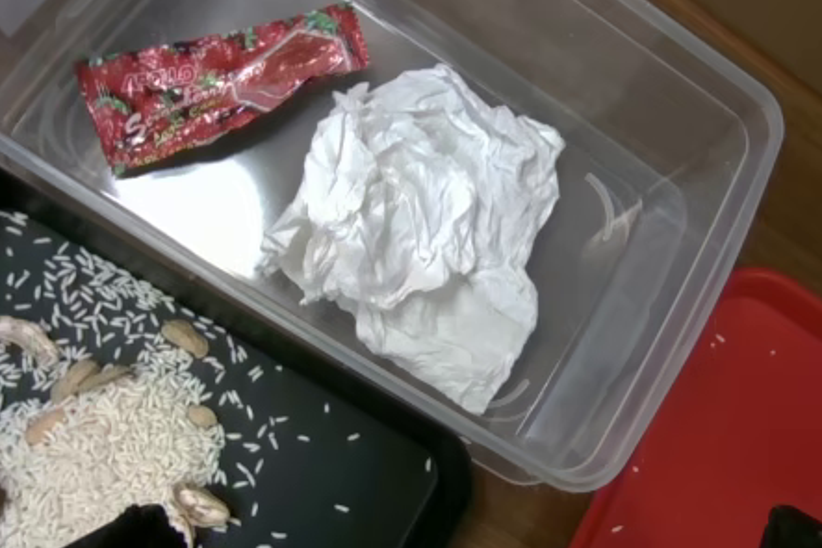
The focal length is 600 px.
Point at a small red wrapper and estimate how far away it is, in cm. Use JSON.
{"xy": [171, 93], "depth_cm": 28.8}
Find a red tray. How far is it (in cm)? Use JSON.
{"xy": [802, 422], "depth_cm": 34.1}
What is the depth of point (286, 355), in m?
0.29
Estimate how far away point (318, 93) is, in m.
0.31
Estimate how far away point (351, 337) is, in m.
0.29
